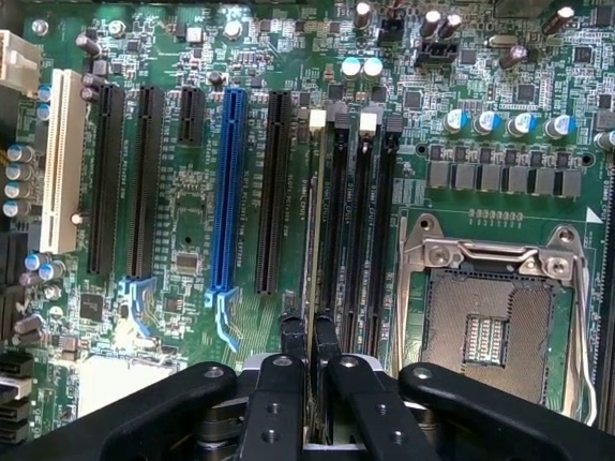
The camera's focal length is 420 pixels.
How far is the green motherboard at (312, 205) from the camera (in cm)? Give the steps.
True size ≈ 21.6 cm
Opposite edges: (116, 212), (605, 197)
Size in pixels = √((605 − 116)² + (212 − 197)²) = 489 px
Distance from the camera = focal length × true size / size in pixels = 420 × 21.6 / 489 = 18.6 cm
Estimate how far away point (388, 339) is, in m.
0.18
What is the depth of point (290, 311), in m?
0.19
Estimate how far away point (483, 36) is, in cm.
18.0
